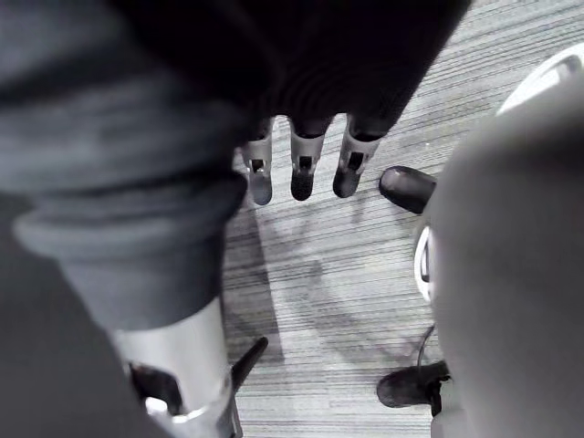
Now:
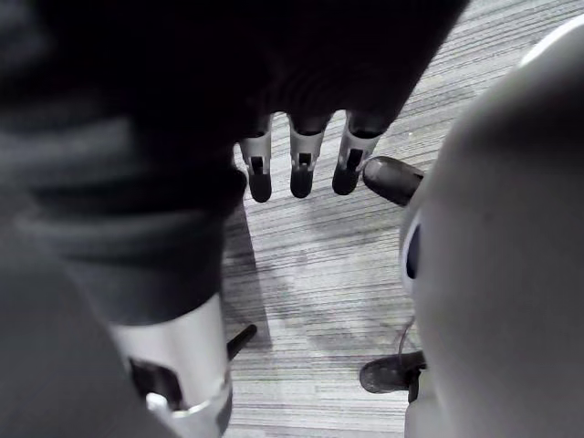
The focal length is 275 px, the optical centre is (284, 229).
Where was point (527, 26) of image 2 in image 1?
[542, 41]
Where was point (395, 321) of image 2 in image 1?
[413, 333]
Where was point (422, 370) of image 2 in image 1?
[442, 382]
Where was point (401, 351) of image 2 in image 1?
[420, 363]
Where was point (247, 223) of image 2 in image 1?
[259, 232]
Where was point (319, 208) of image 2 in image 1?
[335, 217]
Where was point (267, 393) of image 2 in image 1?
[279, 409]
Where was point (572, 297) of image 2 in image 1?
out of view
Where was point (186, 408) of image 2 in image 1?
on the gripper
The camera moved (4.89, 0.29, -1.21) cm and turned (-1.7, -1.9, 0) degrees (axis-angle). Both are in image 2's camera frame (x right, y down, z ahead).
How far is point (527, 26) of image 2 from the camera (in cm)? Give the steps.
Same point in image 1: (542, 41)
Lens distortion: too large to triangulate
Depth by eye: about 42.3 cm
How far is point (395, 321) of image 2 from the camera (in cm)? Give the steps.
Same point in image 1: (413, 333)
Lens distortion: small
With the camera's turn undone = (413, 333) rotated by (1.7, 1.9, 0) degrees = (423, 325)
Shift in x = 423 - 395 = 28 px
Pixels from centre = 423 - 284 = 139 px
Depth = (focal length * move right - pixels from centre * move ahead) / shift = (275 * 4.89 - 139 * (-1.21)) / 28 = (1344.75 - (-168.19)) / 28 = 1512.94 / 28 = 54.0 cm
